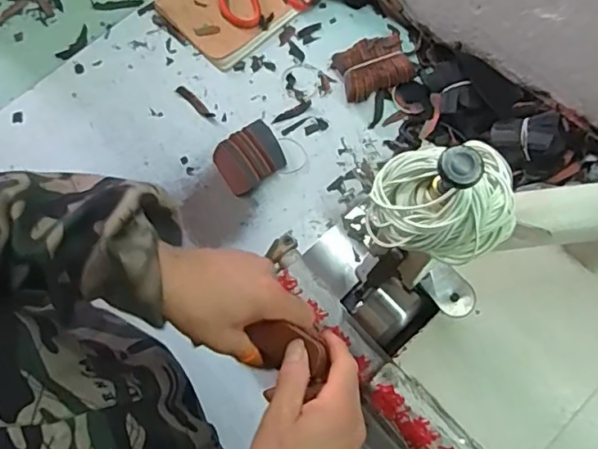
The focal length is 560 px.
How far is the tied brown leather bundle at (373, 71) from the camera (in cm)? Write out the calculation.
Edges: (345, 96), (414, 64)
Real size ≈ 9.7 cm
Apparent size = sqrt((414 - 345)^2 + (96 - 64)^2) = 76 px
Depth = focal length * real size / apparent size = 560 * 9.7 / 76 = 71.5 cm
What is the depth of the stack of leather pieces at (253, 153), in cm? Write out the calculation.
Edges: (221, 175), (277, 140)
Real size ≈ 8.1 cm
Apparent size = sqrt((277 - 221)^2 + (175 - 140)^2) = 66 px
Depth = focal length * real size / apparent size = 560 * 8.1 / 66 = 68.7 cm
